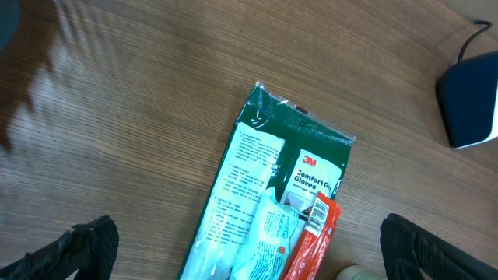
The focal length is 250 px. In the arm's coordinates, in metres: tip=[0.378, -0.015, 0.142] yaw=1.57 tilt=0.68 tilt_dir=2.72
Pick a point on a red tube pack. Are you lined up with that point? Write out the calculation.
Red tube pack: pixel (306, 257)
Spot straight below the gripper: (196, 199)
Error right in the image ≈ 0.089 m
Error up in the image ≈ -0.046 m
Image right, in the arm's axes = (cos(yaw), sin(yaw)) = (cos(1.57), sin(1.57)) = (0.001, 1.000)
Image up, in the arm's axes = (-sin(yaw), cos(yaw)) = (-1.000, 0.001)
Move = error right × image right + error up × image up = 0.089 × (0.001, 1.000) + (-0.046) × (-1.000, 0.001) = (0.046, 0.089) m
Goal = tip + move = (0.378, -0.015) + (0.046, 0.089) = (0.424, 0.074) m
Length of the move = √(0.046² + 0.089²) = 0.100 m
Lined up (within 0.02 m)? 0.100 ≥ 0.02, so no
